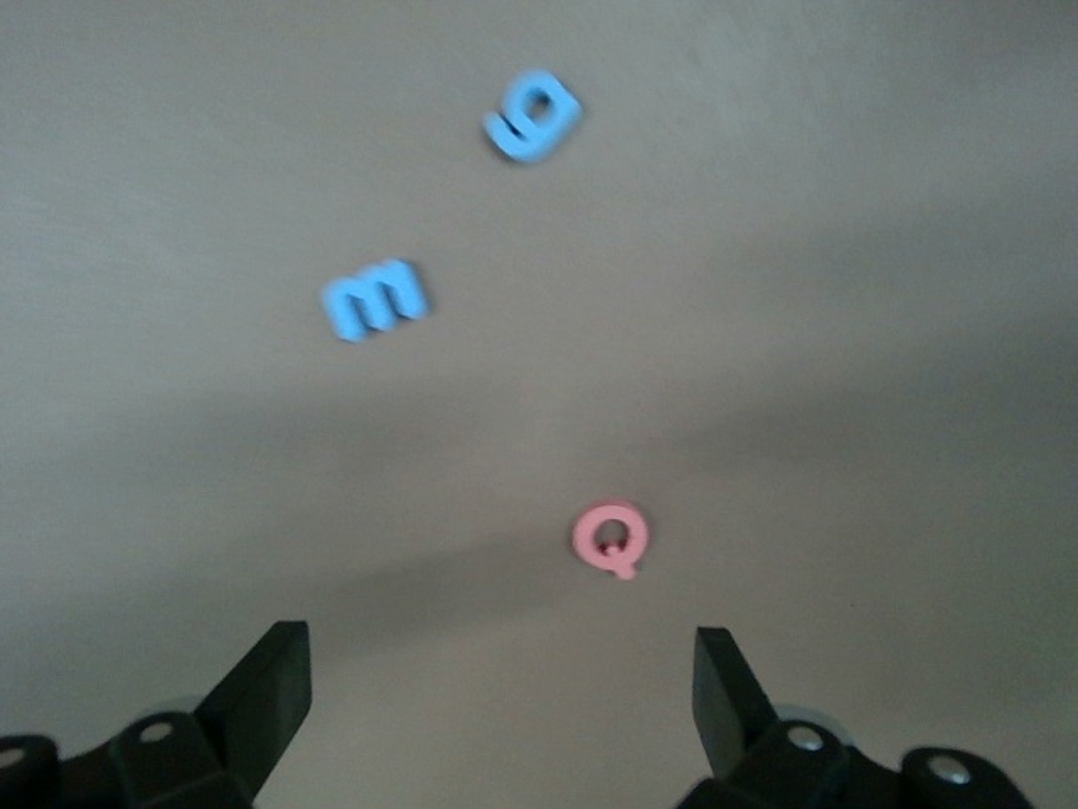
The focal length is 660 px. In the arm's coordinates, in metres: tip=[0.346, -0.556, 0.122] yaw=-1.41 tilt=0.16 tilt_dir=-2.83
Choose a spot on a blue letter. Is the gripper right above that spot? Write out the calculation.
Blue letter: pixel (522, 135)
Spot straight below the gripper: (513, 481)
Gap right in the image ≈ 0.008 m
Gap up in the image ≈ 0.141 m
Image right, in the arm's axes = (cos(yaw), sin(yaw)) = (cos(-1.41), sin(-1.41)) = (0.160, -0.987)
Image up, in the arm's axes = (-sin(yaw), cos(yaw)) = (0.987, 0.160)
Move = gap right * image right + gap up * image up = 0.008 * (0.160, -0.987) + 0.141 * (0.987, 0.160) = (0.140, 0.015) m
New position = tip + move = (0.346, -0.556) + (0.140, 0.015) = (0.486, -0.541) m
Distance to move = sqrt(0.140^2 + 0.015^2) = 0.141 m
Lined up (within 0.02 m)? 0.141 >= 0.02, so no
